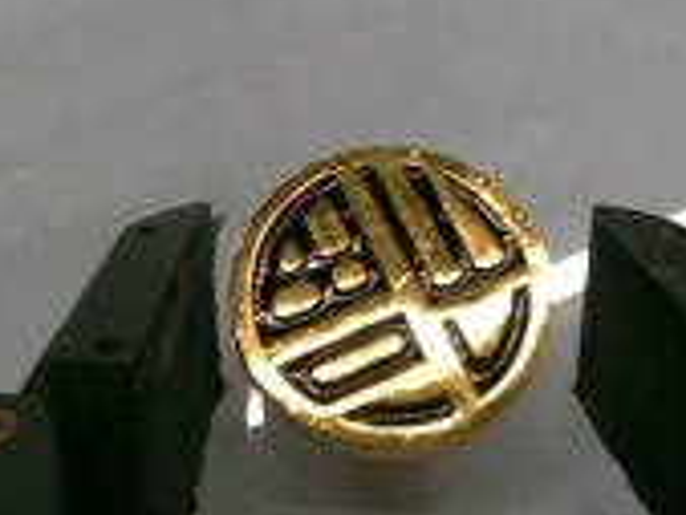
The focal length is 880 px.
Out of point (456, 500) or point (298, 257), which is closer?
point (298, 257)

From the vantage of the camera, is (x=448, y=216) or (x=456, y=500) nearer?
(x=448, y=216)

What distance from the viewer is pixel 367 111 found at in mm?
140

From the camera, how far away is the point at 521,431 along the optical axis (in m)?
0.121

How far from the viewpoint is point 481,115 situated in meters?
0.140

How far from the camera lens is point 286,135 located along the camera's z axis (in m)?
0.138

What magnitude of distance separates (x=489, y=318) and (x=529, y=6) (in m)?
0.078

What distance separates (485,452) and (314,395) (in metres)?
0.041

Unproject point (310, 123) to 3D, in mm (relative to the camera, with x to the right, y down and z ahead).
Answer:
(-5, -21, 139)

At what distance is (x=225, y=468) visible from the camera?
0.118 metres

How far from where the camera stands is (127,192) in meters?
0.134

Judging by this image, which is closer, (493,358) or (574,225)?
(493,358)

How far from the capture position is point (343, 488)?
0.117m

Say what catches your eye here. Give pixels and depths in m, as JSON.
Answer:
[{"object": "gold-and-black round knob", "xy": [387, 298], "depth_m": 0.090}]

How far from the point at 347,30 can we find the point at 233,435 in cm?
6.9

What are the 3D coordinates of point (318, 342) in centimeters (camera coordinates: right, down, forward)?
(-0.2, 0.9, 8.9)

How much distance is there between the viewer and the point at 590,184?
136 millimetres

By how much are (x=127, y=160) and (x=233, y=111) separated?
0.060ft
